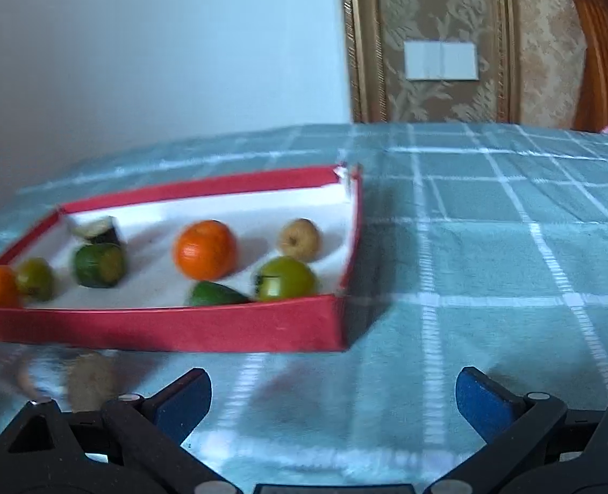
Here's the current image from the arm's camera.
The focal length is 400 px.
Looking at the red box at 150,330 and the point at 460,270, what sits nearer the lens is the red box at 150,330.
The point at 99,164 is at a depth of 688 mm.
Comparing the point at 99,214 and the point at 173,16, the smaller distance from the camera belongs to the point at 99,214.
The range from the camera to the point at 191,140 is 710 mm.
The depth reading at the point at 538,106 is 897 mm.
